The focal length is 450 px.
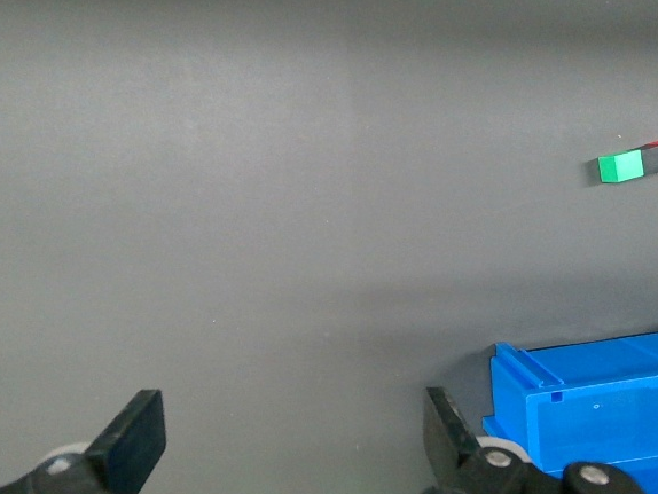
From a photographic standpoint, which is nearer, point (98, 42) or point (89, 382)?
point (98, 42)

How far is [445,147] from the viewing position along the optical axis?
0.60m

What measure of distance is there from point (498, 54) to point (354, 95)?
0.644 ft

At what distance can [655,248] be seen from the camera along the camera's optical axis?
0.64 meters

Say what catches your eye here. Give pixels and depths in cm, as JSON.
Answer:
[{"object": "empty blue bin", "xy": [595, 405], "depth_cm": 66.7}, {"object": "green cube", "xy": [619, 167], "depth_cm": 58.7}]

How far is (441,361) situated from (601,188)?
0.33m

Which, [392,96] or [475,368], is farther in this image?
[475,368]

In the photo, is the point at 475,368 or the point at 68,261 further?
the point at 475,368

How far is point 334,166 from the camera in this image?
0.60 m

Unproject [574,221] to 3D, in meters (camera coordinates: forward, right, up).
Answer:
(0.627, 0.347, 0.036)

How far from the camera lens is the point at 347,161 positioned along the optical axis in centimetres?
59.8

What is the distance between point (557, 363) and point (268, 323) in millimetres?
396

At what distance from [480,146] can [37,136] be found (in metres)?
0.59

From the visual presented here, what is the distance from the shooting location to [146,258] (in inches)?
23.84

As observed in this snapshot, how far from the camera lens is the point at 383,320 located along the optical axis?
2.087 ft

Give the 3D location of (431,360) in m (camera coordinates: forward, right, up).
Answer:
(0.649, 0.150, -0.166)

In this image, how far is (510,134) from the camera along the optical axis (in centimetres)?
60.3

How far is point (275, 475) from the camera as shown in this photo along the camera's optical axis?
0.67m
